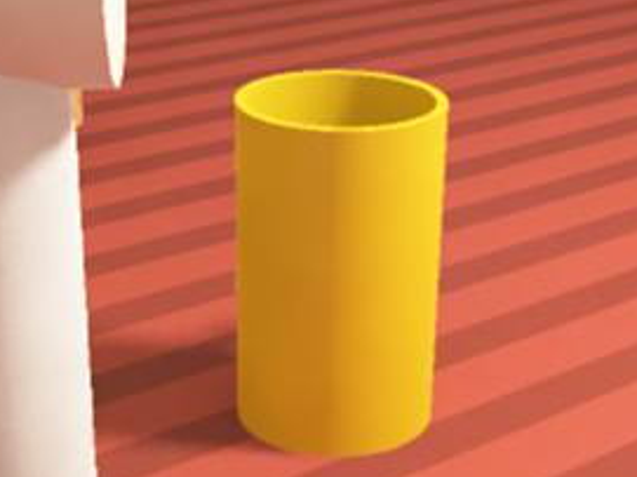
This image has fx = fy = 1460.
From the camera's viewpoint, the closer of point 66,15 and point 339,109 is point 66,15.
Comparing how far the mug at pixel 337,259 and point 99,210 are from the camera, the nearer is the mug at pixel 337,259.
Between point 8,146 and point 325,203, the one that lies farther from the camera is point 325,203.
